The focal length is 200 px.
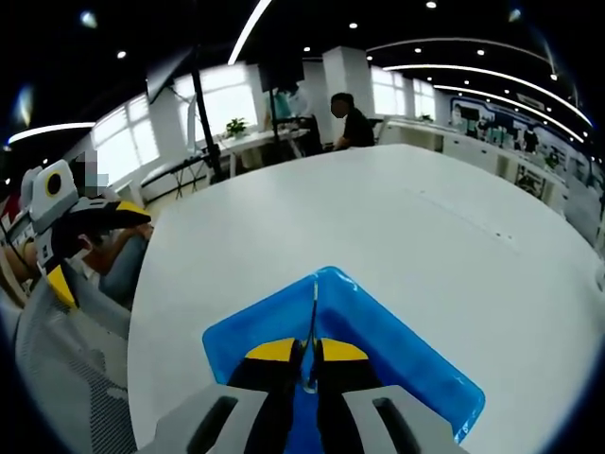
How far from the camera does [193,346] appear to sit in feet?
0.550

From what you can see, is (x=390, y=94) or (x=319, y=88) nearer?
(x=319, y=88)

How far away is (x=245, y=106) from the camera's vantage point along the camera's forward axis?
3265 mm

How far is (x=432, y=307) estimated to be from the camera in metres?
0.173

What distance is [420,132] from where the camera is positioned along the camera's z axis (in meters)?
2.552

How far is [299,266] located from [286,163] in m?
0.552

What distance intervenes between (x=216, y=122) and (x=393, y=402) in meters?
4.352

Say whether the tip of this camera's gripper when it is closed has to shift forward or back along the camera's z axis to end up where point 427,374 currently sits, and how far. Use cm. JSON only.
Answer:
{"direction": "back", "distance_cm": 3.2}

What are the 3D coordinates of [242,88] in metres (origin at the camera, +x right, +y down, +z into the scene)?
(-1.275, -3.141, 3.033)

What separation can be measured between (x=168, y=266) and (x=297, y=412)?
11.82 inches

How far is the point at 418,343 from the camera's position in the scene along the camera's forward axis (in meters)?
0.101

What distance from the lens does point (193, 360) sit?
0.505 ft

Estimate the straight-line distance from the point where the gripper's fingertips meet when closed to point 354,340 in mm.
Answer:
57

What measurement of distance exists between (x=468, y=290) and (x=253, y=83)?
459.8 centimetres

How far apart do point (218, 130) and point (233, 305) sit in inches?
164.20

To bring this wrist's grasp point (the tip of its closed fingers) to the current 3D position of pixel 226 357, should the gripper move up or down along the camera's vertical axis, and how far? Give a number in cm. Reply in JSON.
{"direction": "down", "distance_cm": 2.2}

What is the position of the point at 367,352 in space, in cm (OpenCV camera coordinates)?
(5.3, 9.3, 14.6)

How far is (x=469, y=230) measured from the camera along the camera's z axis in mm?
265

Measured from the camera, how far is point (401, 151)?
74.4 cm

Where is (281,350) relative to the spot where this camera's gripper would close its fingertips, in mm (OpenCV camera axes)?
(-15, -10, -40)

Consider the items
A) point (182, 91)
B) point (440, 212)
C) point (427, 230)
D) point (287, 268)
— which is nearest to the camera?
point (287, 268)

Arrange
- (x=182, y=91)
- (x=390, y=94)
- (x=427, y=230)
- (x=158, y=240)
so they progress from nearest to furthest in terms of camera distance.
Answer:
(x=427, y=230) → (x=158, y=240) → (x=182, y=91) → (x=390, y=94)

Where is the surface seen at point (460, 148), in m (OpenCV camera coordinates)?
(1.862, -1.130, 1.644)

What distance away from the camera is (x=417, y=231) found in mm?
281

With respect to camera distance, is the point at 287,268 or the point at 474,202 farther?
the point at 474,202

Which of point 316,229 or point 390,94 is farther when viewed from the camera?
point 390,94

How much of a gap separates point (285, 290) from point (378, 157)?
0.684m
